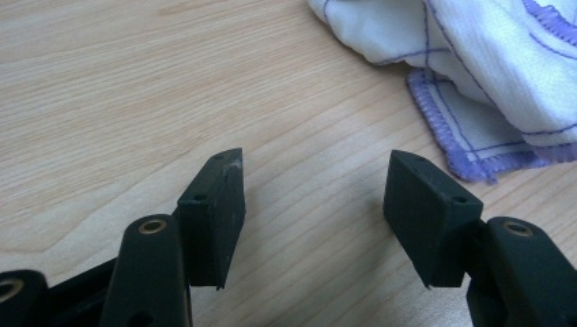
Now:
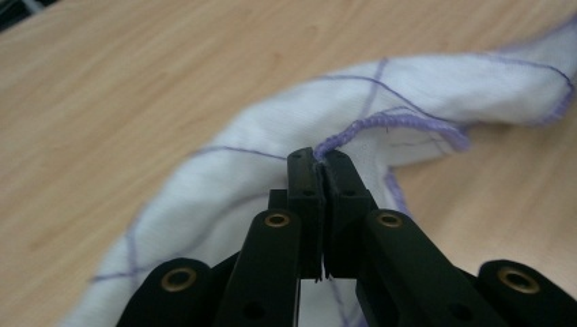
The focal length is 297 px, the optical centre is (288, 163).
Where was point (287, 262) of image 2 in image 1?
on the gripper
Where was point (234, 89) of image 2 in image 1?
out of view
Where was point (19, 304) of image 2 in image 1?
[141, 54]
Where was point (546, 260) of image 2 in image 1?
out of view
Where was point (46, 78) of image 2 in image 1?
out of view
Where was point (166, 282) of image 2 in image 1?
on the gripper
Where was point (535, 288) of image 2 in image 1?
on the gripper
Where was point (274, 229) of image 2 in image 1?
on the gripper
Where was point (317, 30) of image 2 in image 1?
out of view
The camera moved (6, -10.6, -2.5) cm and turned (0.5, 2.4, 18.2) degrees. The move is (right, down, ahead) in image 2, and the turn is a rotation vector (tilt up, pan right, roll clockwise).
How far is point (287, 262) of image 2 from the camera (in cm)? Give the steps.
In image 1: it moves with the camera, so can't triangulate
Depth by eye ≈ 6.1 cm
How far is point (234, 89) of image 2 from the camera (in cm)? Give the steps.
In image 1: out of view, so can't triangulate
Depth by eye ≈ 22.7 cm
